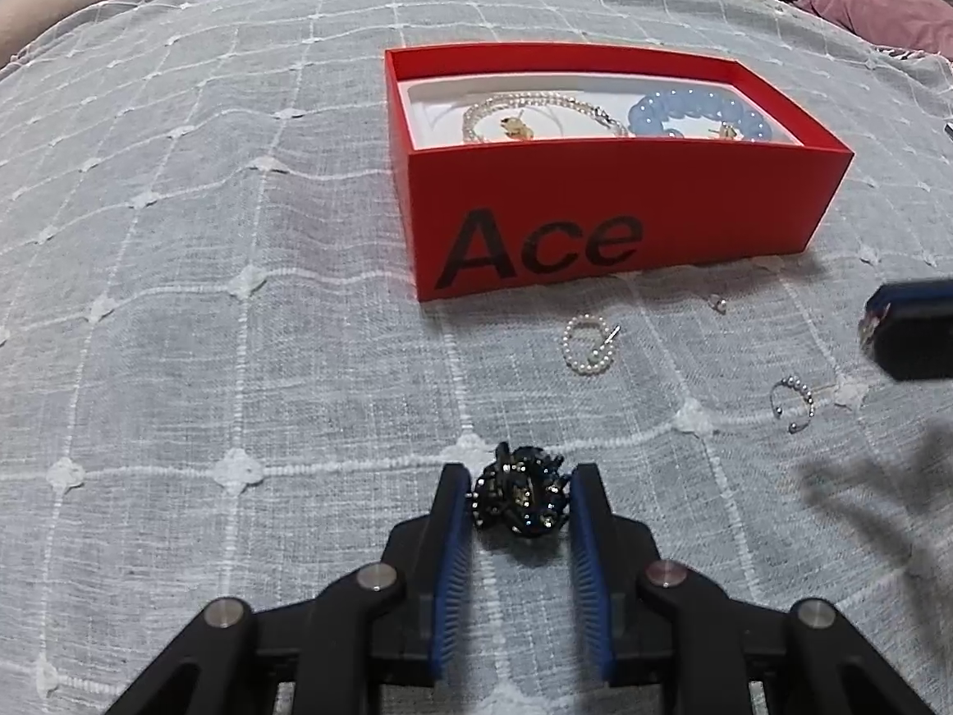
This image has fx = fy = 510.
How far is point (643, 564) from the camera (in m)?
0.082
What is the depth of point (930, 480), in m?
0.138
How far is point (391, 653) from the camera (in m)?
0.065
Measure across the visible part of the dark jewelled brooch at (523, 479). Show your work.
Real size: about 2.2 cm
Opposite edges: (513, 532), (530, 446)
Size in pixels = sqrt((530 - 513)^2 + (532 - 446)^2) = 88 px
